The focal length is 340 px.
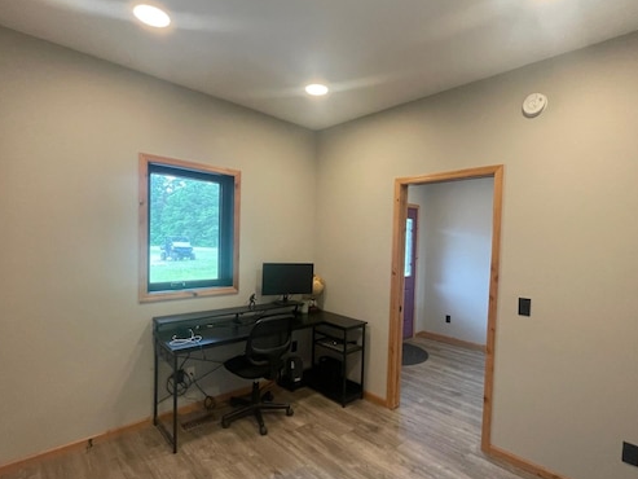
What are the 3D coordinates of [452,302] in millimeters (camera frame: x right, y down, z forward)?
(2176, 1029, 5419)

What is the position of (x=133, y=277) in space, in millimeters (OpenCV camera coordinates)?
(-1448, 312, 2789)

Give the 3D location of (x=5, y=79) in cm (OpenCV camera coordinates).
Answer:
(-195, -99, 232)

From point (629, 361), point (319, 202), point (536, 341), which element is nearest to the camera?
point (629, 361)

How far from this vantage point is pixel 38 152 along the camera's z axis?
2.42 m

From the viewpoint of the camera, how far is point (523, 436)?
7.63ft

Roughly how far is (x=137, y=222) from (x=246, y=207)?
1.00 metres

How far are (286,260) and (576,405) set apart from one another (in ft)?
9.19

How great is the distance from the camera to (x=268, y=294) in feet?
11.7

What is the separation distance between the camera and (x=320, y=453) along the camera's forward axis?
2508 mm

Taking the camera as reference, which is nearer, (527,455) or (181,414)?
(527,455)

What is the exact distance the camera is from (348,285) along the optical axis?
3.67m

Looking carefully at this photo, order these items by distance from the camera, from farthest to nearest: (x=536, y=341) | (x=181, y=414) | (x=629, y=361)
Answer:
(x=181, y=414) → (x=536, y=341) → (x=629, y=361)

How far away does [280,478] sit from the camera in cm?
225

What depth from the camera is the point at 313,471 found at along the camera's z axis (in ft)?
7.58

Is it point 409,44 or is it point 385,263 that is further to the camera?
point 385,263

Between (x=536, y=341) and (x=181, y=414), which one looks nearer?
(x=536, y=341)

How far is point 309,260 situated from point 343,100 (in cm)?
178

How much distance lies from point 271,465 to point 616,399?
2281mm

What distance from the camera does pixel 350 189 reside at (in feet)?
12.0

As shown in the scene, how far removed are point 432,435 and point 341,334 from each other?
1.26 m

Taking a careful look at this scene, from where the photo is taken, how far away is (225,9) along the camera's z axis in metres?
2.00

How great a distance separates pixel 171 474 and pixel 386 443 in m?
1.57
